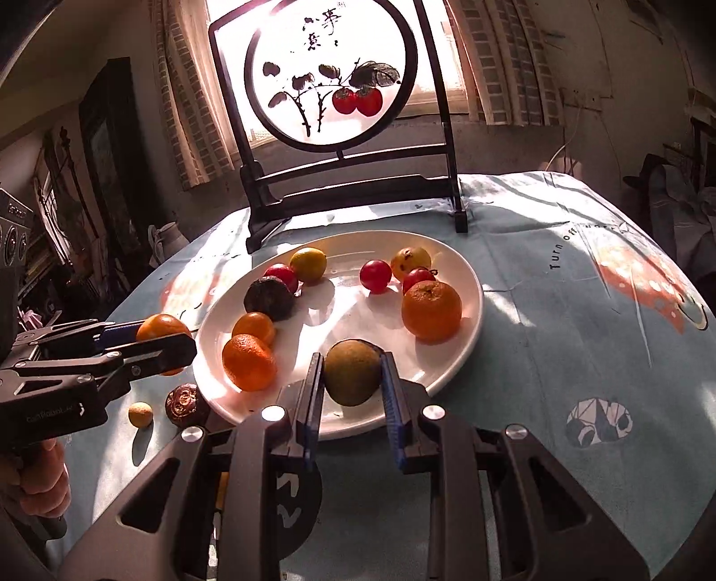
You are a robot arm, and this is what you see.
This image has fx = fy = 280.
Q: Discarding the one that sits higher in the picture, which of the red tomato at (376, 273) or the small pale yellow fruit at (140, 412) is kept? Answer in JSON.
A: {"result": "the small pale yellow fruit"}
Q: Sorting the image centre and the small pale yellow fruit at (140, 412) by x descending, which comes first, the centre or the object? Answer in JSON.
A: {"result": "the centre"}
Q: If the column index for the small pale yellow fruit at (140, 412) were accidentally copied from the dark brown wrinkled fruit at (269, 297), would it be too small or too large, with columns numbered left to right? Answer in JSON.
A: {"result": "too large"}
